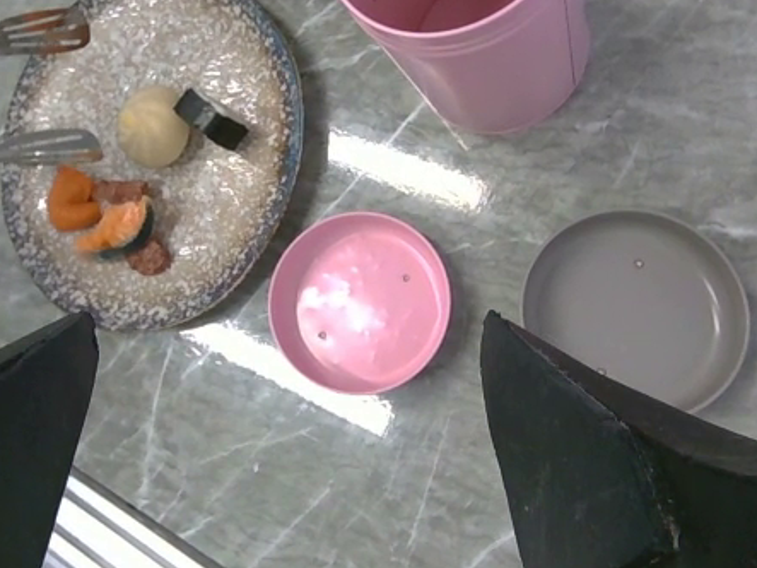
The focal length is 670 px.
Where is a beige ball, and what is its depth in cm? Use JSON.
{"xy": [152, 137], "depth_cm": 46.3}
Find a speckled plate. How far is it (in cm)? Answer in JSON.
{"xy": [176, 26], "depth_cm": 50.8}
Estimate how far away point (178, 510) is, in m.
0.48
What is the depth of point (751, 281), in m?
0.35
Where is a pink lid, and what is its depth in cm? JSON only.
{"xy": [357, 291], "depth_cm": 43.0}
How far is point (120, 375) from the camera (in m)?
0.51
